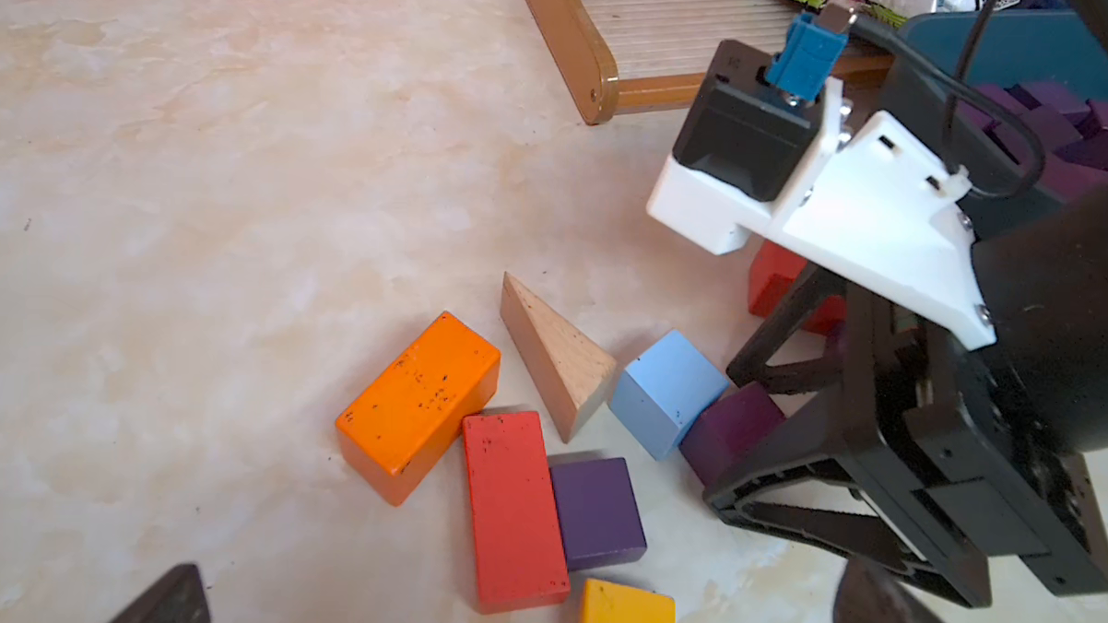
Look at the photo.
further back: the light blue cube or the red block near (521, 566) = The light blue cube
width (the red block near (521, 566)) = 3cm
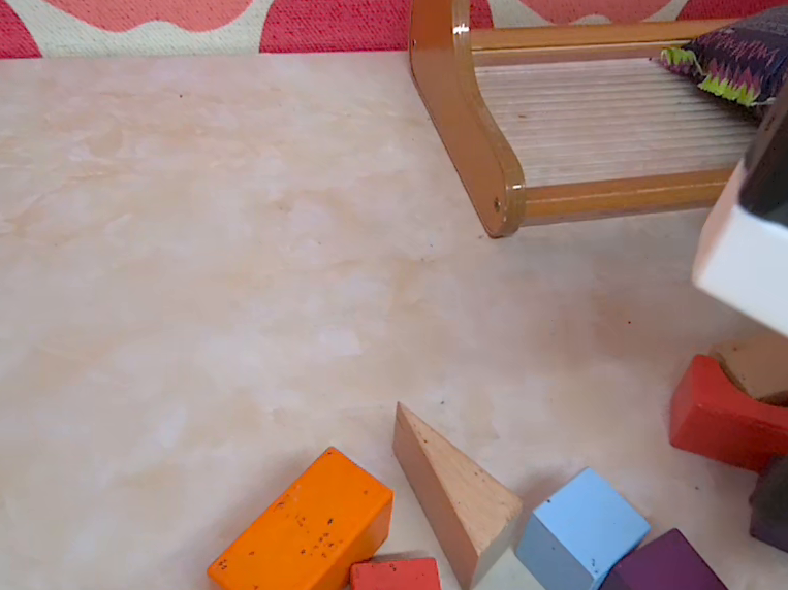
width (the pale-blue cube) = 4cm
